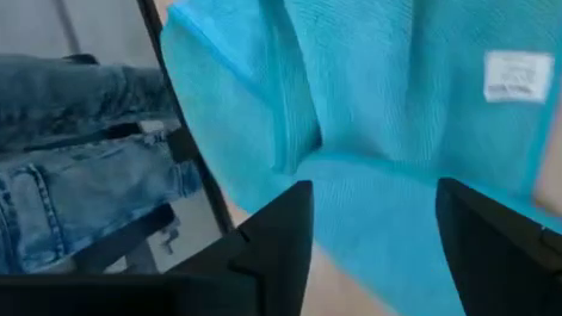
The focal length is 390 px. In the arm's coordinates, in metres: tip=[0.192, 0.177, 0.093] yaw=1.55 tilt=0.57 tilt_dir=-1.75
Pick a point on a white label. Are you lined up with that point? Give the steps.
White label: at (519, 70)
Spot straight below the gripper: (460, 125)
Error right in the image ~ 0.021 m
Error up in the image ~ 0.026 m
Image right, in the arm's axes = (cos(yaw), sin(yaw)) = (cos(1.55), sin(1.55)) = (0.021, 1.000)
Image up, in the arm's axes = (-sin(yaw), cos(yaw)) = (-1.000, 0.021)
Move = error right * image right + error up * image up = 0.021 * (0.021, 1.000) + 0.026 * (-1.000, 0.021) = (-0.026, 0.022) m
New position = tip + move = (0.192, 0.177) + (-0.026, 0.022) = (0.166, 0.199) m
Distance to move = sqrt((-0.026)**2 + 0.022**2) = 0.034 m
Lined up (within 0.02 m)? 0.034 >= 0.02, so no
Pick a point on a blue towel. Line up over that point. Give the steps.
Blue towel: at (365, 73)
Spot straight below the gripper: (460, 125)
Error right in the image ~ -0.040 m
Error up in the image ~ 0.024 m
Image right, in the arm's axes = (cos(yaw), sin(yaw)) = (cos(1.55), sin(1.55)) = (0.021, 1.000)
Image up, in the arm's axes = (-sin(yaw), cos(yaw)) = (-1.000, 0.021)
Move = error right * image right + error up * image up = -0.040 * (0.021, 1.000) + 0.024 * (-1.000, 0.021) = (-0.025, -0.039) m
New position = tip + move = (0.192, 0.177) + (-0.025, -0.039) = (0.167, 0.138) m
Distance to move = sqrt((-0.025)**2 + (-0.039)**2) = 0.046 m
Lined up before the move (within 0.02 m)? 0.046 >= 0.02, so no
